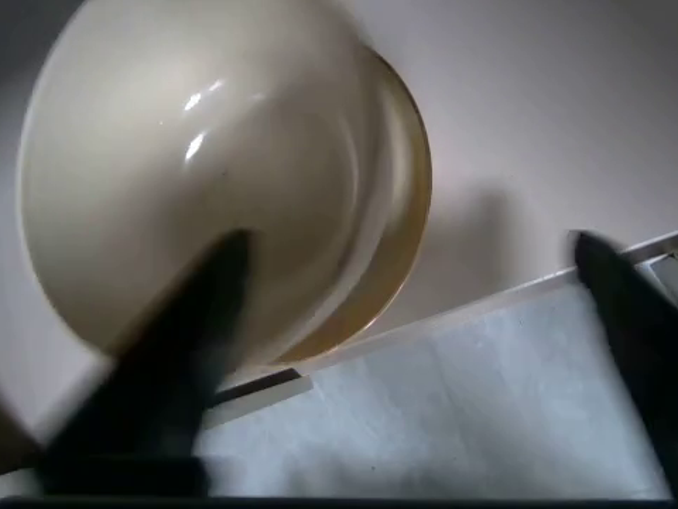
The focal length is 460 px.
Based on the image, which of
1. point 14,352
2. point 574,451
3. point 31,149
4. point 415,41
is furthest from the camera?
point 574,451

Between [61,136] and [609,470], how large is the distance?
591 mm

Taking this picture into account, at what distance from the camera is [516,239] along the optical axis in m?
0.19

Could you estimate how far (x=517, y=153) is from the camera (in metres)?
0.20

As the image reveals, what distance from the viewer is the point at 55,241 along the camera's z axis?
16.8 centimetres

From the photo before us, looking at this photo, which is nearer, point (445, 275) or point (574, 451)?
point (445, 275)

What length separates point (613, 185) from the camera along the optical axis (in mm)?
178

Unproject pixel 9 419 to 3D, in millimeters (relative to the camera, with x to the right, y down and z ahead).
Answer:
(-199, 100, 299)

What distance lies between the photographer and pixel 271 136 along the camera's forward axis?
6.76 inches

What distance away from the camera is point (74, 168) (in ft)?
0.55

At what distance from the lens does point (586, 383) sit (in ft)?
1.69

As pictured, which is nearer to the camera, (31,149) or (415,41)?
(31,149)

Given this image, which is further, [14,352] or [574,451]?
[574,451]

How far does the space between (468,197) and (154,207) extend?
0.425 feet

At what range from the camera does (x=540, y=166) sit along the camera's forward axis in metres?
0.19

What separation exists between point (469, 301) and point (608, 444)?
43.4 cm

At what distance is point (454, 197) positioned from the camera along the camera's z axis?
8.17 inches

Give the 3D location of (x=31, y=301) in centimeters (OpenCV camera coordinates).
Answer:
(-18.3, 2.9, 29.5)

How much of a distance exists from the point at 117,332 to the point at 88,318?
0.037ft

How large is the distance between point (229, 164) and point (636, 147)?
16.0cm

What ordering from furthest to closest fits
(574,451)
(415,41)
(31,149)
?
(574,451)
(415,41)
(31,149)

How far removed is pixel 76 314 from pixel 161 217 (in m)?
0.04

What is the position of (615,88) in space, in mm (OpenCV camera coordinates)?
(115, -69, 182)
